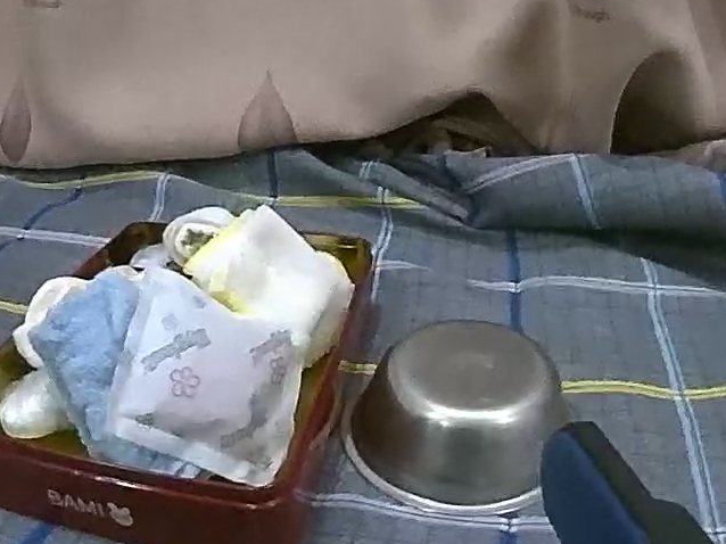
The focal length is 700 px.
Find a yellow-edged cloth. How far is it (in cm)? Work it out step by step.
Pixel: (265, 258)
Edge pixels: (216, 232), (340, 332)
Size in the image = √((340 - 216)² + (332 - 232)²) = 159 px
Real size ≈ 9.0 cm
Depth = focal length · real size / size in the image = 700 · 9.0 / 159 = 39.6 cm
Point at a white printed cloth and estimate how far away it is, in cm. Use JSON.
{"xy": [201, 385], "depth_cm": 30.1}
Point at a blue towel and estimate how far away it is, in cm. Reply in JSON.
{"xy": [83, 355], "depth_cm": 31.5}
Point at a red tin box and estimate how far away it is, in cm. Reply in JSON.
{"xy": [139, 503], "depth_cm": 27.6}
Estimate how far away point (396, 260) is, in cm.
51.7
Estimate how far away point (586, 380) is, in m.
0.372
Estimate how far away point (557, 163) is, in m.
0.485
